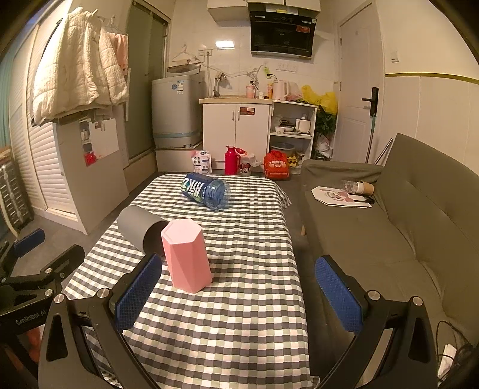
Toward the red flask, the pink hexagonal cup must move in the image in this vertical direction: up.
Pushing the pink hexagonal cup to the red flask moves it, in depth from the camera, farther
